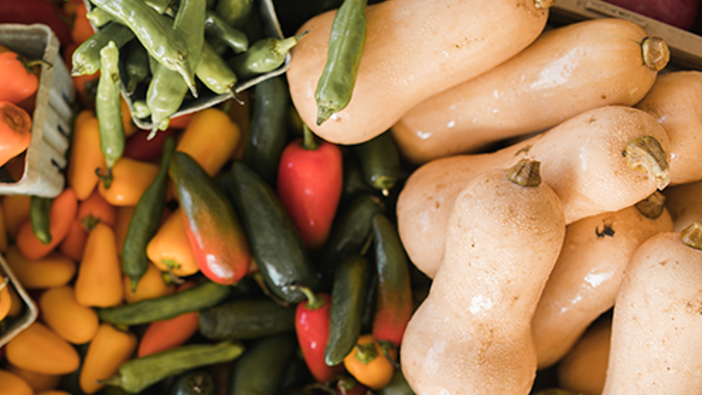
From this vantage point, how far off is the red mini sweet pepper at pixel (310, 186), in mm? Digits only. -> 608
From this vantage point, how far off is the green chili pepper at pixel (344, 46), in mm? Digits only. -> 514
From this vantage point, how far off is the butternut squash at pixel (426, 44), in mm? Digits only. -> 531
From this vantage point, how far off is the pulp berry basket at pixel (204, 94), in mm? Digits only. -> 562
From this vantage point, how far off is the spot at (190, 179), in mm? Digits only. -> 595
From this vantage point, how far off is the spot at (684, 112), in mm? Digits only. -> 510
